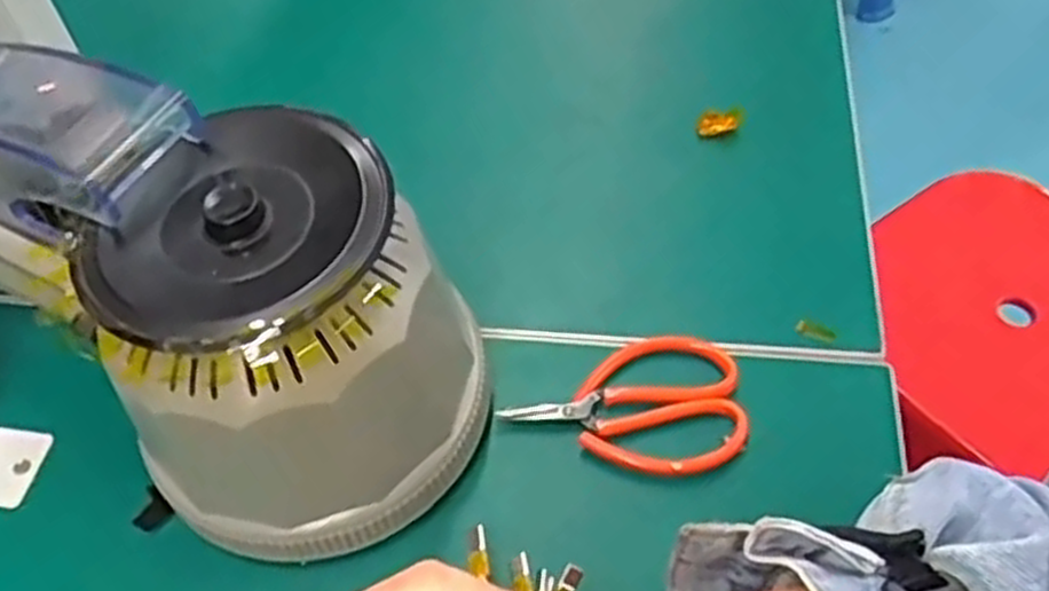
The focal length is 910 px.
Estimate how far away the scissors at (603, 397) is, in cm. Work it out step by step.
Edges: (495, 414), (748, 414)
True size across the view ≈ 12.2 cm
Size in the image = 748 - 495 = 253 px
Distance from the camera = focal length × true size / size in the image = 910 × 12.2 / 253 = 43.9 cm
